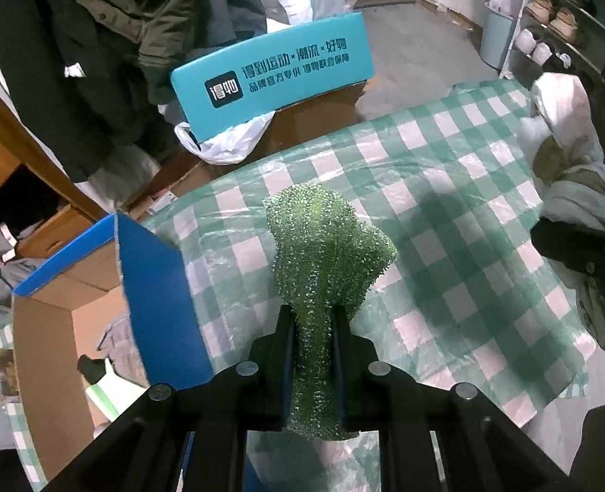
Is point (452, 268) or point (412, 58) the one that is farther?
point (412, 58)

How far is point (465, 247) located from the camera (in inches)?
11.13

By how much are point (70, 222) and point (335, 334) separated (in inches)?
34.31

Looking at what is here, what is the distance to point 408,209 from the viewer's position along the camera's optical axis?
305 mm

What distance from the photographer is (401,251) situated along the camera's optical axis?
0.290m

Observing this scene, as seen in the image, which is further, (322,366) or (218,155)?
(218,155)

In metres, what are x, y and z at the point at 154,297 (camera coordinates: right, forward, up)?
(-0.122, 0.211, -0.043)

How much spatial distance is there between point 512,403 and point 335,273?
0.821ft

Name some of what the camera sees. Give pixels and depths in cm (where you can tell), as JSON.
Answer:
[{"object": "shoe rack", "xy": [595, 43]}, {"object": "teal sign", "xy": [274, 65], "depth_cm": 39.0}, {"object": "green sparkly scouring cloth", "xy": [326, 252], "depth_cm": 11.7}, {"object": "checked tablecloth", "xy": [451, 224], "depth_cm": 29.4}]

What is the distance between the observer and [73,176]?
16.22 inches

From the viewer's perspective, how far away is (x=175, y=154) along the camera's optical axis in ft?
2.377

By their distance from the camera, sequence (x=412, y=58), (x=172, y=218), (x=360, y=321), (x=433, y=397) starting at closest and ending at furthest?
(x=433, y=397)
(x=360, y=321)
(x=172, y=218)
(x=412, y=58)

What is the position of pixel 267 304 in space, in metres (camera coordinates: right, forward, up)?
(-0.034, 0.275, -0.057)

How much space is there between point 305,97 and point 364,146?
0.196 m

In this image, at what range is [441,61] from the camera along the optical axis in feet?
3.028

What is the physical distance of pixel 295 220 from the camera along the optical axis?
0.125 meters

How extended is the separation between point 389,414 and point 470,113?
41.6 cm

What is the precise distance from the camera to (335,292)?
113 millimetres
